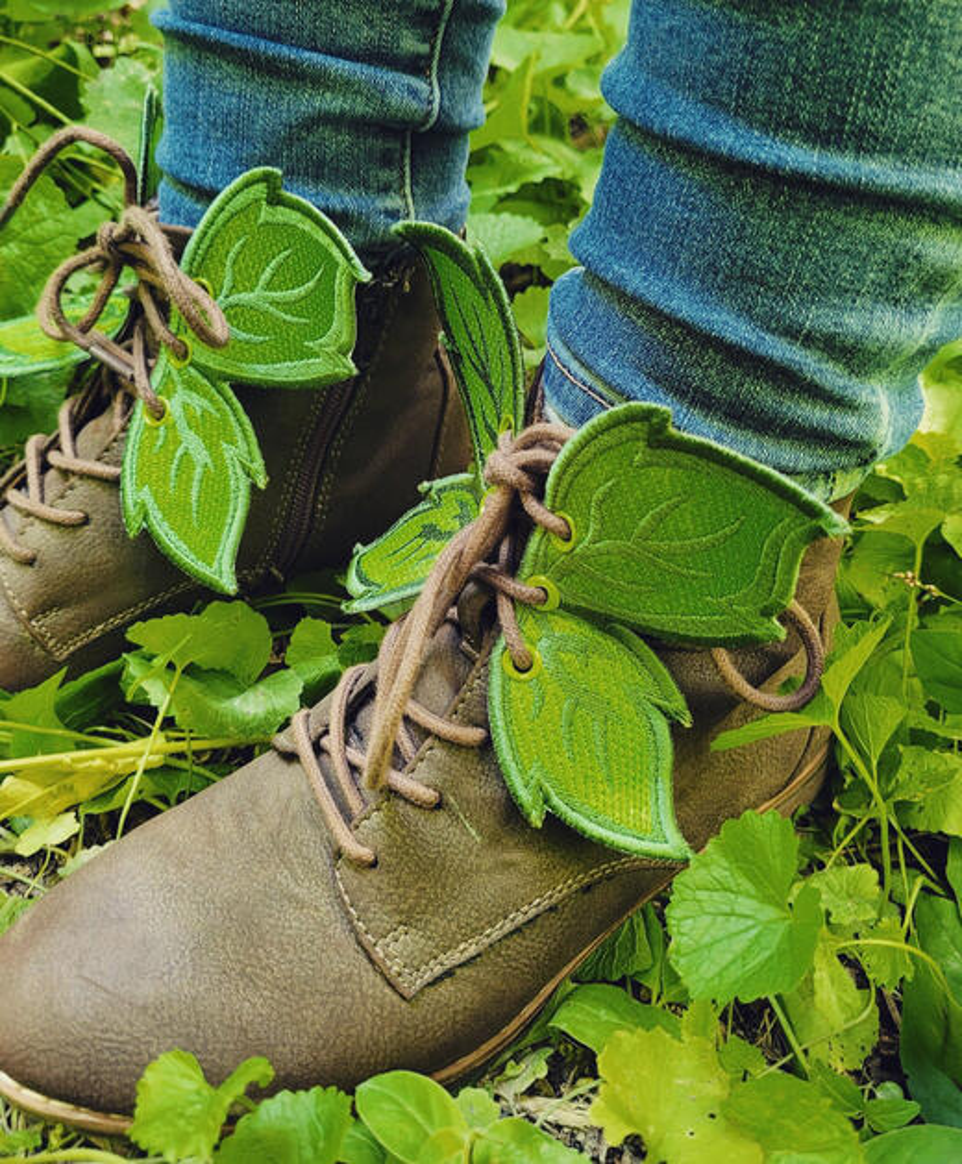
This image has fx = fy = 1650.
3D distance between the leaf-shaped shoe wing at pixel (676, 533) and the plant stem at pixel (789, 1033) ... 15.9 cm
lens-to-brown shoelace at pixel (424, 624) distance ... 42.5 cm
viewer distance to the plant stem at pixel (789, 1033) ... 47.0 cm
